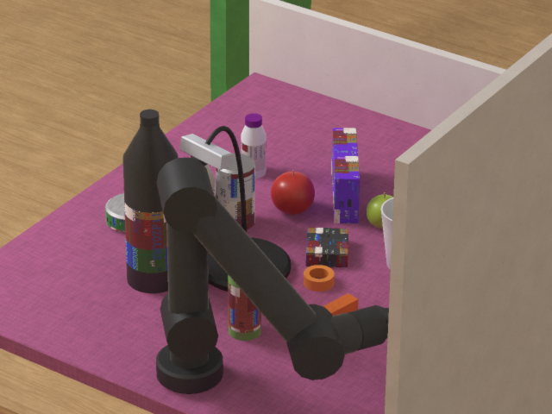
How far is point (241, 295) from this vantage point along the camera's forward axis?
3421 millimetres

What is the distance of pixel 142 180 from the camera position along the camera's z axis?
11.370ft

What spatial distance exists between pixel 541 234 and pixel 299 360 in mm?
415

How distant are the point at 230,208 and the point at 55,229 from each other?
0.303 meters

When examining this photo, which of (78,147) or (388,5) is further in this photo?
(388,5)

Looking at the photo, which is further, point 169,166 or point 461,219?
point 169,166

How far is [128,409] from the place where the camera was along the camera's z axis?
4.569 metres

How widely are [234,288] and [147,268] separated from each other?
7.70 inches

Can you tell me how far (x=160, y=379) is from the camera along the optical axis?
3.356 metres

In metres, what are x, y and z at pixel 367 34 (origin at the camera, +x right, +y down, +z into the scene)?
(0.168, -0.317, 4.027)

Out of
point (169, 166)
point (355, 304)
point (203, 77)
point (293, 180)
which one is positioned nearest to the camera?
point (169, 166)

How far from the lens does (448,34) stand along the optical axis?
6022 mm

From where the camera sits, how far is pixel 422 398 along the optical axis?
3.097 metres

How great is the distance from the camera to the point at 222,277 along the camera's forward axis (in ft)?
11.769

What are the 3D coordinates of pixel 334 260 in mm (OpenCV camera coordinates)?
(97, 89, 3641)

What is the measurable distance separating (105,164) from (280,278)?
7.384ft

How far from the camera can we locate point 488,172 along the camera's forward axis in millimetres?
3053
